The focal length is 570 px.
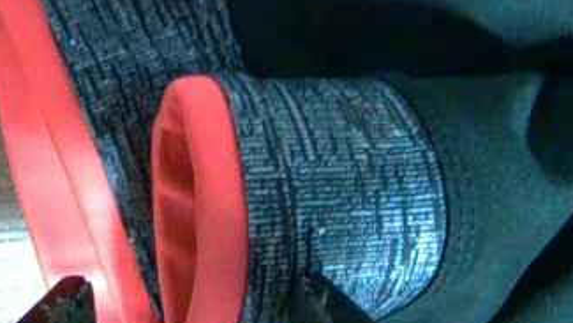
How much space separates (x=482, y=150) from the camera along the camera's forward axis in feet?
0.382

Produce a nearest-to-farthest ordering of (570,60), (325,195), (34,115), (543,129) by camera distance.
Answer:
(325,195) → (34,115) → (543,129) → (570,60)

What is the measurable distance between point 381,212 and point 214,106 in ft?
0.111

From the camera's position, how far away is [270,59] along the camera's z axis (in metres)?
0.131

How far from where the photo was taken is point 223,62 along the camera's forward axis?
0.122 metres

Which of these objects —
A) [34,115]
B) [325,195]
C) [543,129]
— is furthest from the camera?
[543,129]

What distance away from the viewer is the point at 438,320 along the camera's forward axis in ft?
0.407

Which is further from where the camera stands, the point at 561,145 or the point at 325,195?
the point at 561,145

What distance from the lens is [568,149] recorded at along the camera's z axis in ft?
0.452

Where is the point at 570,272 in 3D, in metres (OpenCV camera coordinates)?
(0.067, 0.026, 0.152)

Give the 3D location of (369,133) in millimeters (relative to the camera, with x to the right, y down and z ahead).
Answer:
(14, -5, 105)

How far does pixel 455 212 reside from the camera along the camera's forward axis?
109 millimetres

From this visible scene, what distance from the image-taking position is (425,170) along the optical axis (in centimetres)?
10.7

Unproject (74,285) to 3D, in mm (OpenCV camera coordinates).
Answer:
(-32, 19, 86)

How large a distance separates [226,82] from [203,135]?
1.1cm

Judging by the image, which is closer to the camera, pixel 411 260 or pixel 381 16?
pixel 411 260

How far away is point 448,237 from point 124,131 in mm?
63

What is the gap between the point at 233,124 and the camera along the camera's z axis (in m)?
0.093

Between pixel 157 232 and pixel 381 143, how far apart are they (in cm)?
4.3

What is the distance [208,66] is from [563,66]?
0.098 metres

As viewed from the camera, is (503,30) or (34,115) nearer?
(34,115)

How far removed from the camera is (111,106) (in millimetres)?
108

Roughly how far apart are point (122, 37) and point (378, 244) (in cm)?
6.2
